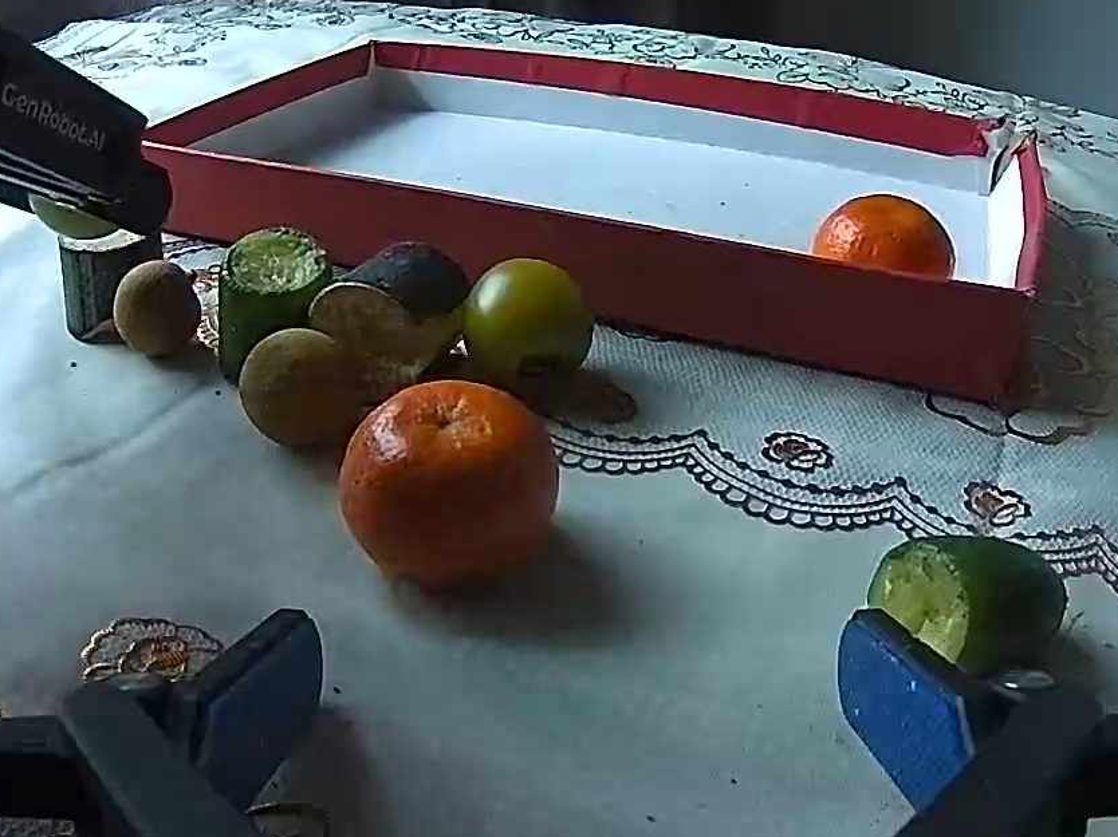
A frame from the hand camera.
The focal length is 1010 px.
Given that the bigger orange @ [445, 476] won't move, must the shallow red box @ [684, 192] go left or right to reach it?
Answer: left
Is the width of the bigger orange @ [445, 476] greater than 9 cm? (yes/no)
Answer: No.
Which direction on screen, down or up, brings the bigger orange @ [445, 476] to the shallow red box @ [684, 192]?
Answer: up
